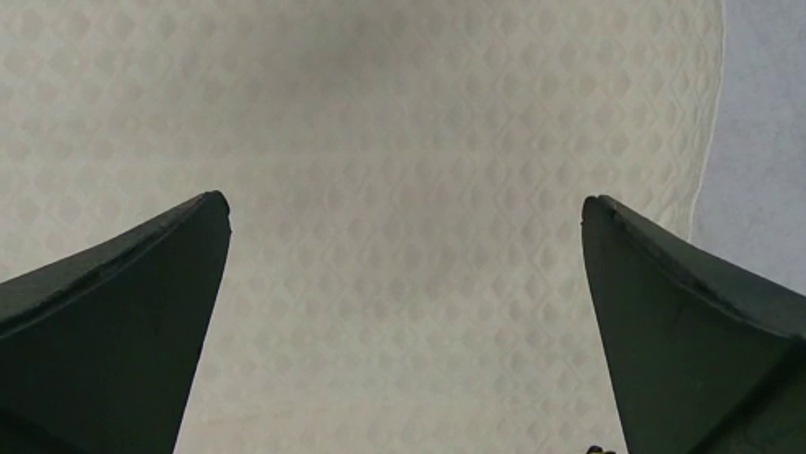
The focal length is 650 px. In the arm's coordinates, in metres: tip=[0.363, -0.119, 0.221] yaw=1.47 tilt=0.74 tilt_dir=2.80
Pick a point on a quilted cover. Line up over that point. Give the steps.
Quilted cover: pixel (405, 81)
Going straight down, the gripper lands at: (357, 120)
Error right in the image ≈ 0.020 m
Error up in the image ≈ 0.017 m
Image right, in the arm's axes = (cos(yaw), sin(yaw)) = (cos(1.47), sin(1.47)) = (0.101, 0.995)
Image up, in the arm's axes = (-sin(yaw), cos(yaw)) = (-0.995, 0.101)
Move = error right × image right + error up × image up = 0.020 × (0.101, 0.995) + 0.017 × (-0.995, 0.101) = (-0.015, 0.022) m
New position = tip + move = (0.363, -0.119) + (-0.015, 0.022) = (0.348, -0.097) m
Distance to move = √((-0.015)² + 0.022²) = 0.027 m
Lined up to begin with (within 0.02 m)? 0.027 ≥ 0.02, so no
